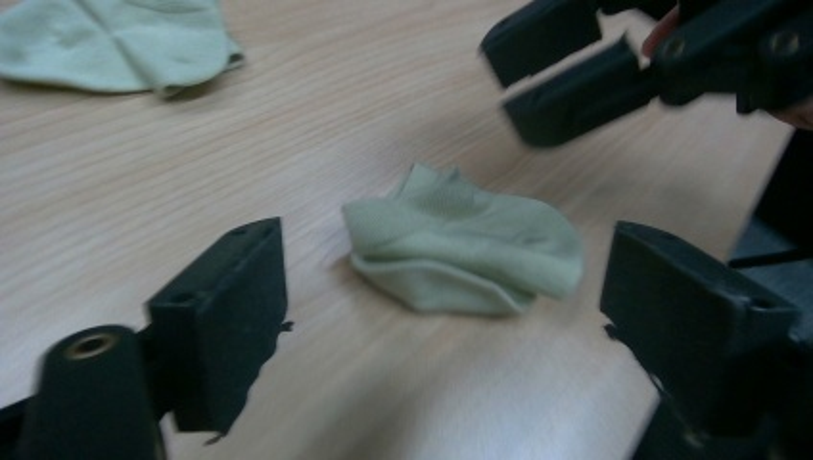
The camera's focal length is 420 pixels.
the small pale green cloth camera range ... 16.0 cm
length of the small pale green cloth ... 9.6 cm
